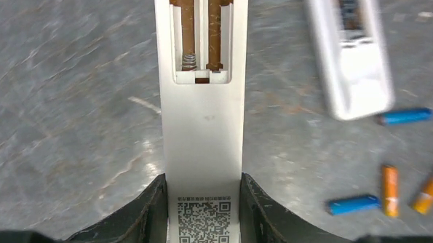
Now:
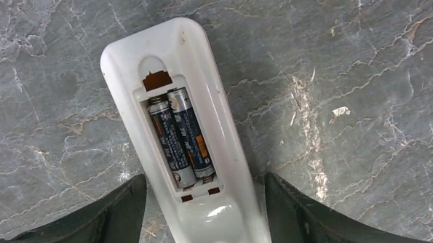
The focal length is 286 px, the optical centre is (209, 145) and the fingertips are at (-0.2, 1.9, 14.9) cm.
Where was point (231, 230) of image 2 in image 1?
[375, 70]
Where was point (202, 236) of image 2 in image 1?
[355, 75]
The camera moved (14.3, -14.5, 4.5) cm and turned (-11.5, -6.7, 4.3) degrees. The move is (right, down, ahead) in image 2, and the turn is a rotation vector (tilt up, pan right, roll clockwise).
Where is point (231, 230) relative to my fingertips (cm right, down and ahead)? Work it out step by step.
Match in image 1: (375, 70)
Lens distortion: small
With the camera's turn undone = (375, 70) rotated by (11.5, 6.7, -4.3) degrees = (431, -22)
Shift in y = -22 - 230 = -252 px
Pixels from centre = -22 - 145 = -167 px
Depth = (focal length * move down - pixels from centre * move ahead) / shift = (286 * (-14.5) - (-167) * 4.5) / (-252) = (-4147 - (-751.5)) / (-252) = -3395.5 / (-252) = 13.5 cm
Right of the camera = (x - centre x) * depth / focal length = (231 - 209) * 13.5 / 286 = 1.0 cm
Down from the camera = (y - centre y) * depth / focal length = (230 - 145) * 13.5 / 286 = 4.0 cm
Offset = (right, down, depth) - fingertips = (1.0, 4.0, 13.5) - (-0.2, 1.9, 14.9) = (1.2, 2.1, -1.4) cm
If I closed now, would that point be between the fingertips? maybe
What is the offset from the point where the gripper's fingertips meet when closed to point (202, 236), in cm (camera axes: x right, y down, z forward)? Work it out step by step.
Match in image 1: (355, 75)
Lens distortion: small
With the camera's turn undone = (355, 75) rotated by (11.5, 6.7, -4.3) degrees = (406, -12)
Shift in y = -12 - 236 = -248 px
Pixels from centre = -12 - 145 = -157 px
Depth = (focal length * move down - pixels from centre * move ahead) / shift = (286 * (-14.5) - (-157) * 4.5) / (-248) = (-4147 - (-706.5)) / (-248) = -3440.5 / (-248) = 13.9 cm
Right of the camera = (x - centre x) * depth / focal length = (202 - 209) * 13.9 / 286 = -0.3 cm
Down from the camera = (y - centre y) * depth / focal length = (236 - 145) * 13.9 / 286 = 4.4 cm
Offset = (right, down, depth) - fingertips = (-0.3, 4.4, 13.9) - (-0.2, 1.9, 14.9) = (-0.1, 2.5, -1.0) cm
If I closed now, would that point be between the fingertips? maybe
